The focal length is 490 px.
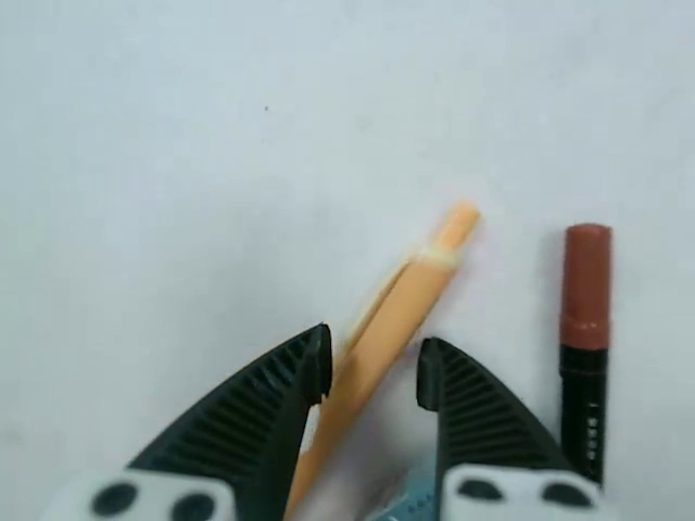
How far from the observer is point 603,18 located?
126 mm

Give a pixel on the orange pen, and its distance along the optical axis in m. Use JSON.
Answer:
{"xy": [407, 294], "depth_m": 0.140}

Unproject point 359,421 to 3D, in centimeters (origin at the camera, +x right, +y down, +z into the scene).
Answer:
(0.0, 5.2, 15.8)

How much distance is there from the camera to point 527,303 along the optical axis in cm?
14.0

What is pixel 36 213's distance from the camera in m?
0.178

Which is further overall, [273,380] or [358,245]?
[358,245]

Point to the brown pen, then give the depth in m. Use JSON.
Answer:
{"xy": [586, 315], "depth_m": 0.126}

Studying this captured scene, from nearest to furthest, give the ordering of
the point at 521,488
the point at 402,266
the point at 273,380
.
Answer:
the point at 521,488 → the point at 273,380 → the point at 402,266

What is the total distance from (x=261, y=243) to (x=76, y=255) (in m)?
0.073

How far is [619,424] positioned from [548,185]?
71mm

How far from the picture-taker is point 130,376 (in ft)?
0.583

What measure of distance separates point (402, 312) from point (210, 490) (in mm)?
78

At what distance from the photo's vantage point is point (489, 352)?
0.144 metres

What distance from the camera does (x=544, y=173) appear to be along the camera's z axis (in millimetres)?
135

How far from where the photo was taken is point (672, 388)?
0.440 ft

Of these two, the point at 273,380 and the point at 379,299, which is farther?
the point at 379,299

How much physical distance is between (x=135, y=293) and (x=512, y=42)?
0.144 meters

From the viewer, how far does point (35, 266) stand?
7.17 inches

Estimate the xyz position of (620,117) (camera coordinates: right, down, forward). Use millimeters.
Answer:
(68, -37, 128)
